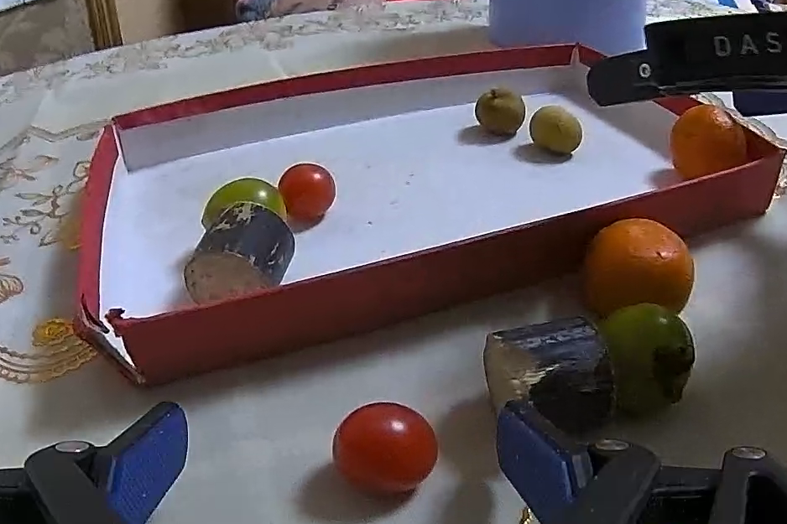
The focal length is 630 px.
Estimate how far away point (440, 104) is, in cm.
39.4
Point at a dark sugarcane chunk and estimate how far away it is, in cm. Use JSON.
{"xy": [551, 376], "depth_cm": 15.9}
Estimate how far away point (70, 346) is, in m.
0.23
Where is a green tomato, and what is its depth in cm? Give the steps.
Position in the image: (245, 193)
Edge pixels: (205, 205), (281, 195)
Apparent size = √((281 − 205)² + (205 − 195)²) = 77 px
Real size ≈ 3.2 cm
Depth = focal length × real size / apparent size = 630 × 3.2 / 77 = 26.2 cm
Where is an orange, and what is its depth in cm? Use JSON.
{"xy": [638, 264], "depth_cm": 20.3}
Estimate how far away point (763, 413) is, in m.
0.17
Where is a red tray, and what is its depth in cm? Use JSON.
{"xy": [349, 292], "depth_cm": 20.4}
